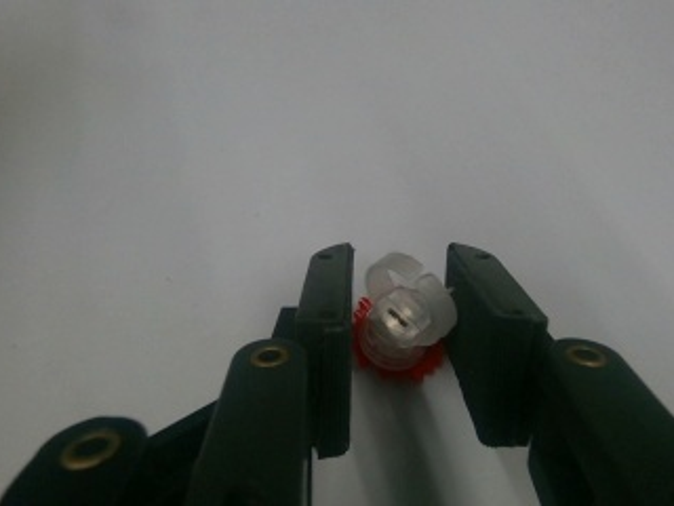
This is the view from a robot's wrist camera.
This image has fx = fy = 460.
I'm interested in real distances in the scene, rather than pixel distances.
| point column 32, row 376 ↔ point column 310, row 241 distance | 7.5 cm |
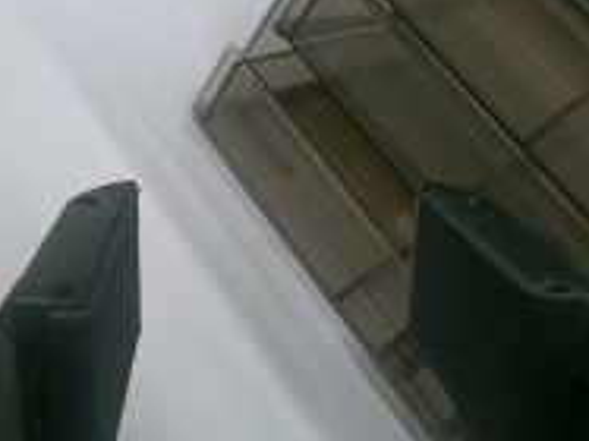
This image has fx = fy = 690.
| point column 200, row 45 ↔ point column 571, row 1 distance | 13.1 cm |
